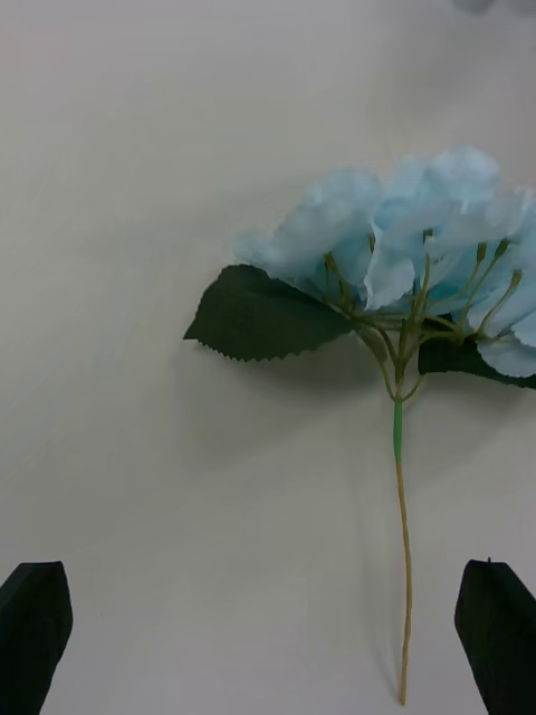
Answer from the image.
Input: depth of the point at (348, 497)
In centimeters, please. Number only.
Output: 25.0
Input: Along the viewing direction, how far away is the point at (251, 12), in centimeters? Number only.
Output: 26.4
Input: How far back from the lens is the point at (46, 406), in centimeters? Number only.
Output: 22.7
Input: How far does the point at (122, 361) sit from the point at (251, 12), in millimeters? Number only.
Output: 225
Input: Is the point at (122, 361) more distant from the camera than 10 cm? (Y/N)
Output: Y
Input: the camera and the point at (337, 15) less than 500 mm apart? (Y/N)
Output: Y
